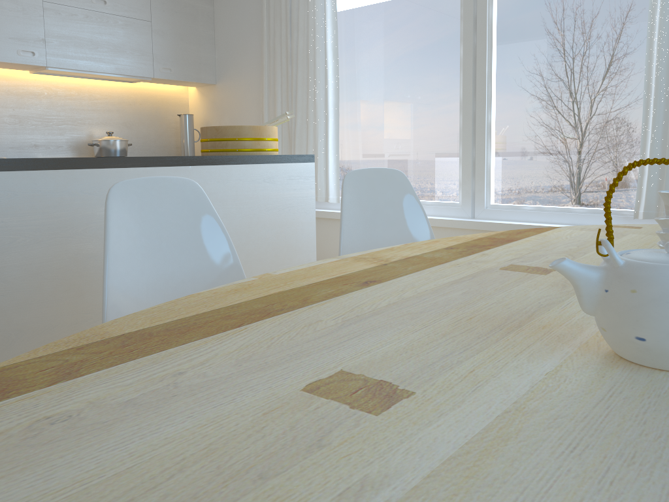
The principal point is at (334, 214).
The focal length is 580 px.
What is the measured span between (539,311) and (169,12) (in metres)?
4.35

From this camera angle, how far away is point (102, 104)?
14.8 feet

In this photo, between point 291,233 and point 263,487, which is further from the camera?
point 291,233

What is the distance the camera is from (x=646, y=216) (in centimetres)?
278

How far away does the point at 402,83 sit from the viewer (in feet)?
12.5

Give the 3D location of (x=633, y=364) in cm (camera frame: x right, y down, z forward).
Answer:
(31, 15, 60)

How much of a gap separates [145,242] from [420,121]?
2684 mm

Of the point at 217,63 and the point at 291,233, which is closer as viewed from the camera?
the point at 291,233

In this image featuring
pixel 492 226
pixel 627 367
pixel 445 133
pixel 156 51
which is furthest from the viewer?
pixel 156 51

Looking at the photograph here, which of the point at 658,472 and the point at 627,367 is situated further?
the point at 627,367

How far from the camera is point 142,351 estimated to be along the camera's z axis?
2.16 feet

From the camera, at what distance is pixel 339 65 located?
414 centimetres

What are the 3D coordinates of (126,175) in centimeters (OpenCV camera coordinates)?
(-75, -14, 209)

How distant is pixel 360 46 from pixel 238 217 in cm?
199

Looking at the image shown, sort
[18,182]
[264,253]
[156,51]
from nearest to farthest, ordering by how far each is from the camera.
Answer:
[18,182]
[264,253]
[156,51]

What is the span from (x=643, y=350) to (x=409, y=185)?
4.82ft

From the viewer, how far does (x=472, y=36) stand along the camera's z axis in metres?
3.44

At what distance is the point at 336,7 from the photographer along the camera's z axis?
3961mm

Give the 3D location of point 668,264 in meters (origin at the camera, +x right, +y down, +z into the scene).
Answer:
(0.33, 0.05, 0.57)

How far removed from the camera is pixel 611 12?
117 inches

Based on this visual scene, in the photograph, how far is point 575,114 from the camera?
3.14 meters

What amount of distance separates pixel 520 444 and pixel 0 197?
5.86ft
